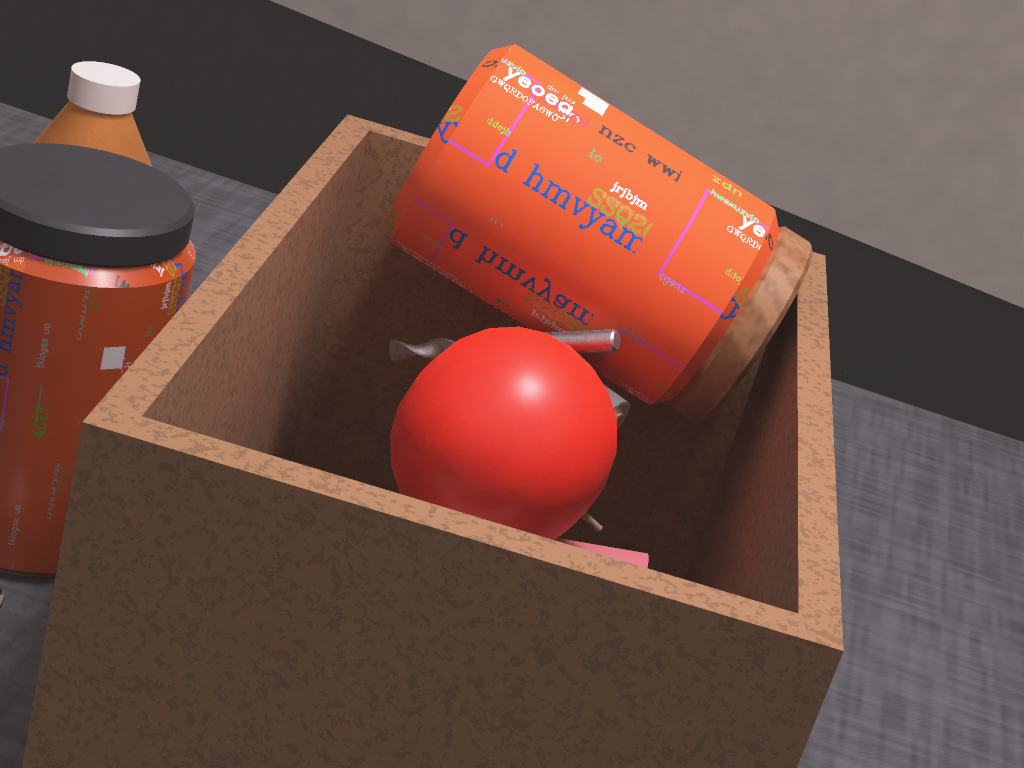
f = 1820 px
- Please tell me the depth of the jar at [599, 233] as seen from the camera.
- Somewhere near 634 mm.
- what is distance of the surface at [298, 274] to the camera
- Somewhere near 654 mm.
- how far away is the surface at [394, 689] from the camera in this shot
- The camera is 479 mm from the surface at [394, 689].
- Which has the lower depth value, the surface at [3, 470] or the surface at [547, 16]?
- The surface at [3, 470] is nearer.
